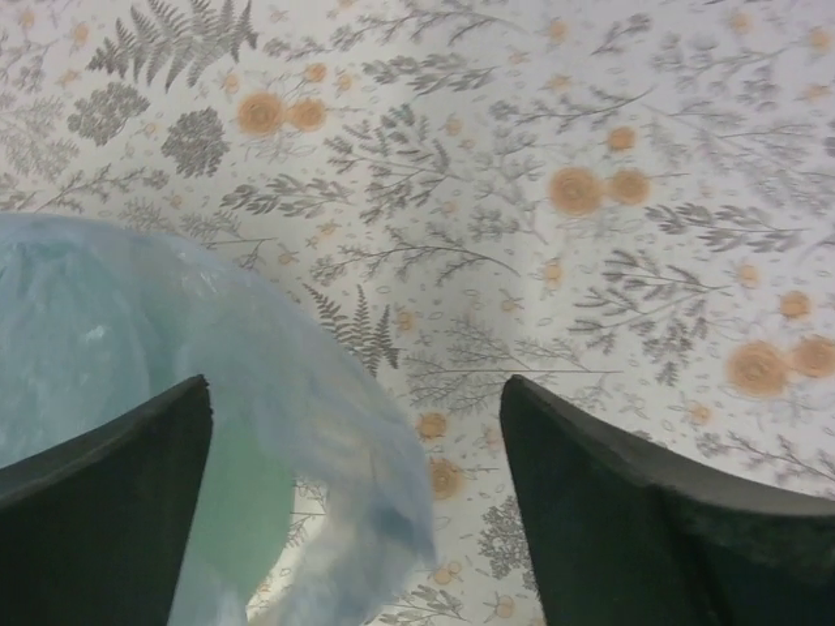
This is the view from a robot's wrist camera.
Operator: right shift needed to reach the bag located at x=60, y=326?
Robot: no
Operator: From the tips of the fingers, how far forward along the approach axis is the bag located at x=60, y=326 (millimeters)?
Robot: Close to 25 mm.
